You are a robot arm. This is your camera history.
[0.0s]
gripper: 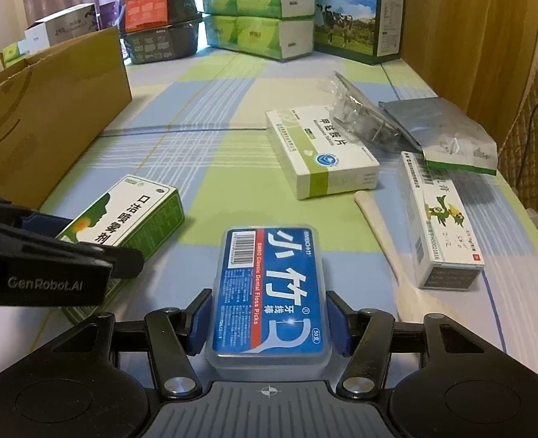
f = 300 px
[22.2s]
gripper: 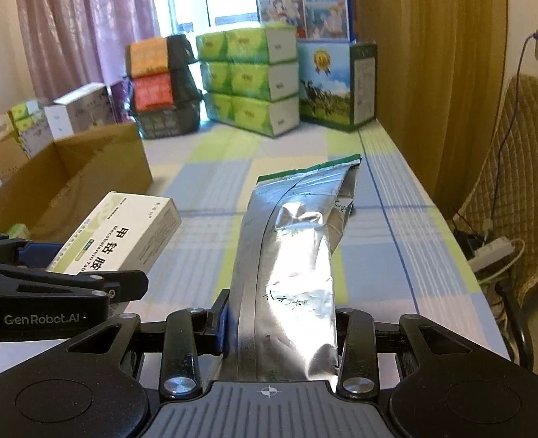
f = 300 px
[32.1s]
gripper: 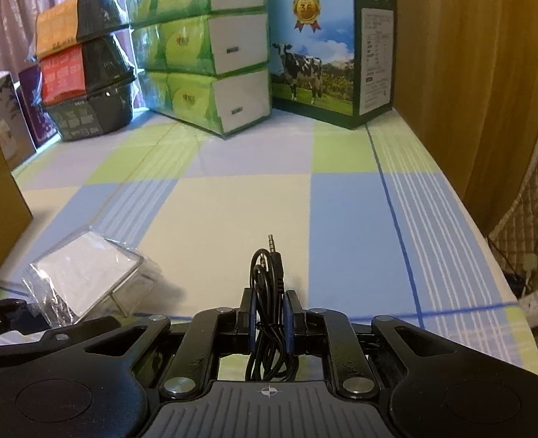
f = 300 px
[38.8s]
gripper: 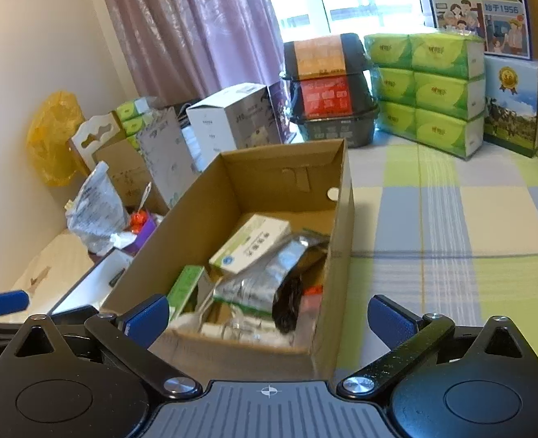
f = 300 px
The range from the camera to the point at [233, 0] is 1279 millimeters.
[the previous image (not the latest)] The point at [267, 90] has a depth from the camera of 411 millimeters.
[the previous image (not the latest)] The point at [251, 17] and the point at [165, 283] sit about 332 millimeters from each other.
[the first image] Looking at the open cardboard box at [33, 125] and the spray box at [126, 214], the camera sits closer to the spray box.
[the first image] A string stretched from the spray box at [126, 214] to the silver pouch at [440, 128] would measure 253 millimeters.
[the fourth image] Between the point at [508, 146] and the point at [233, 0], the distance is 1430 millimeters.
